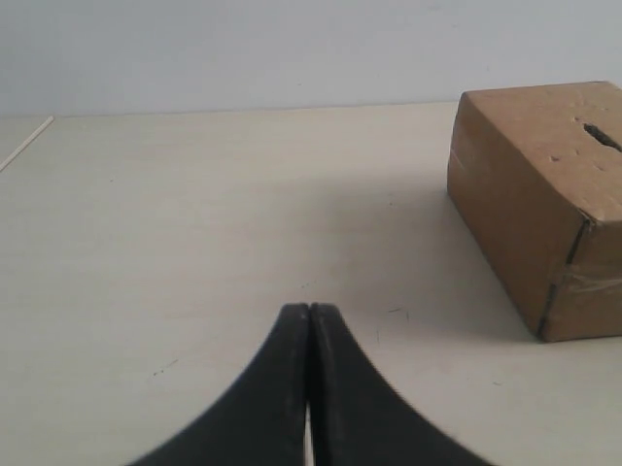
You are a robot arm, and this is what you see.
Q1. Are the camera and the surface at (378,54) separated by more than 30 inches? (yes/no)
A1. No

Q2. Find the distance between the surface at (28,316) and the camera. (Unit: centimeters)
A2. 36.6

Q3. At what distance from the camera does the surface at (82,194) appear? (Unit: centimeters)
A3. 50.7

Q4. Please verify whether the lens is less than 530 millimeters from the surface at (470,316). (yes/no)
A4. Yes

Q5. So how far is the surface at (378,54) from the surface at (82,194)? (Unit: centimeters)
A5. 39.6

